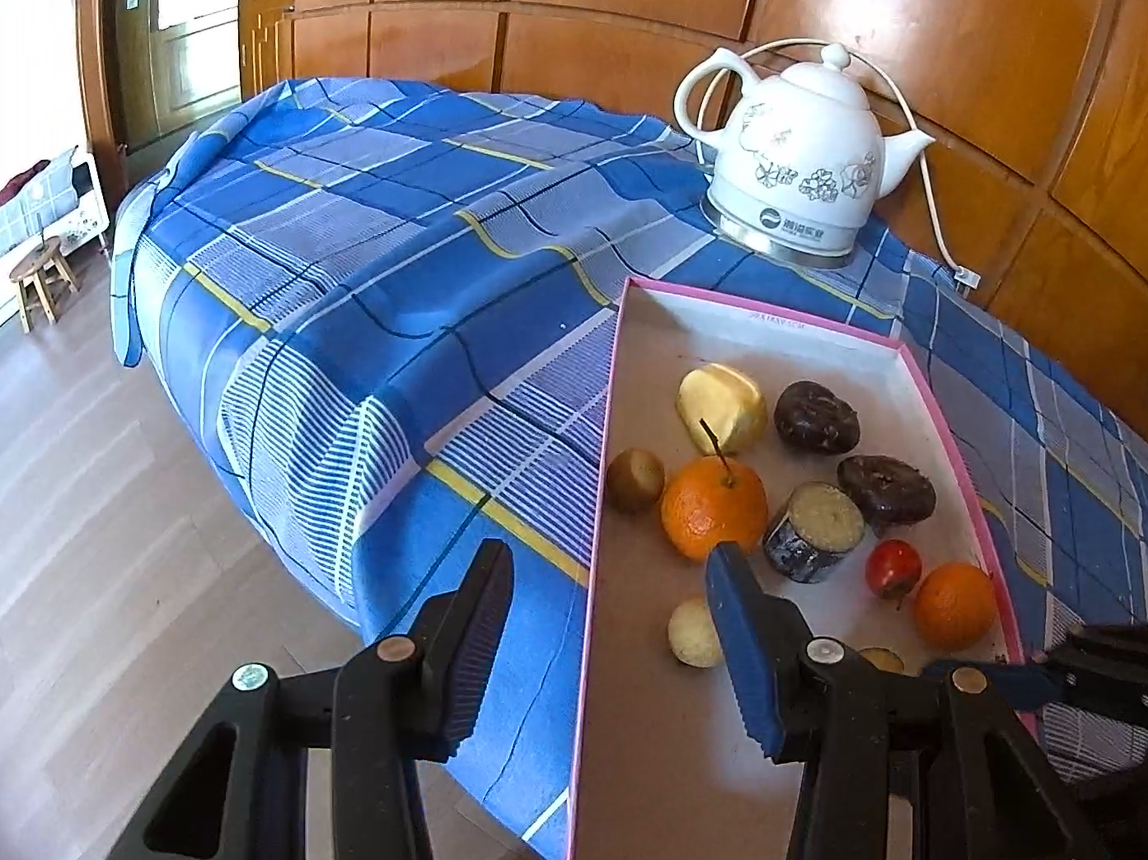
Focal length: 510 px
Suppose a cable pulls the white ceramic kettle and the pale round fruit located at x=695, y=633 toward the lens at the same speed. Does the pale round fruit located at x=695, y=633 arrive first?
yes

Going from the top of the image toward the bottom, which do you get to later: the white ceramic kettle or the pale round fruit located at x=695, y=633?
the pale round fruit

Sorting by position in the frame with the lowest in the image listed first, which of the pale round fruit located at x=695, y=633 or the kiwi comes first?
the pale round fruit

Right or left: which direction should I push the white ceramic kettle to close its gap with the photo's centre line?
left

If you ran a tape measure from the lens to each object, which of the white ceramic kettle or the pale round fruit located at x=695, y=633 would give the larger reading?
the white ceramic kettle

